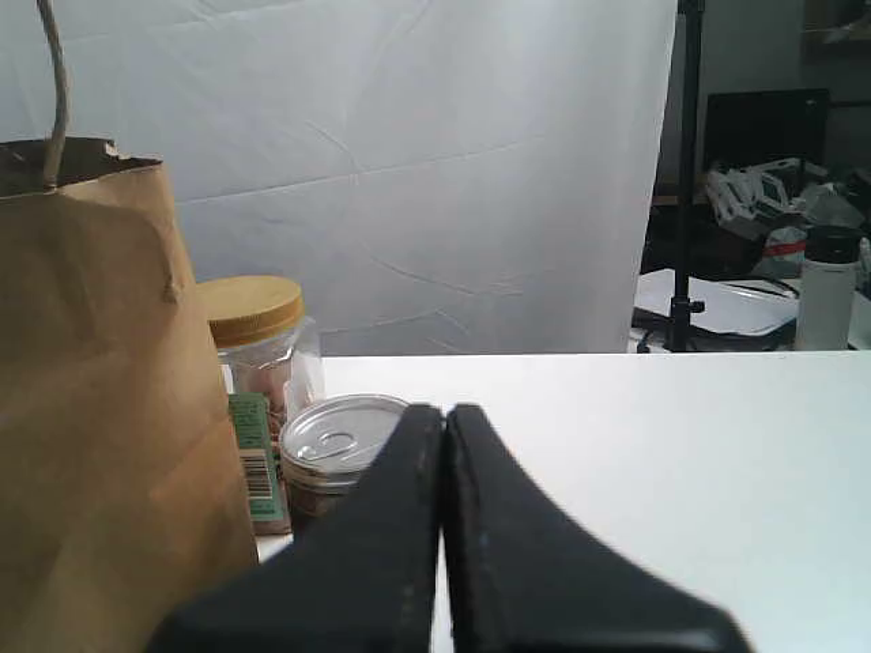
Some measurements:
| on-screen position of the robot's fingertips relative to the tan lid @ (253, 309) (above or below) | below |
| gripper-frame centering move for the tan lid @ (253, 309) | left by 11.5 cm, down by 8.4 cm |
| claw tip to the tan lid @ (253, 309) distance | 33.7 cm |
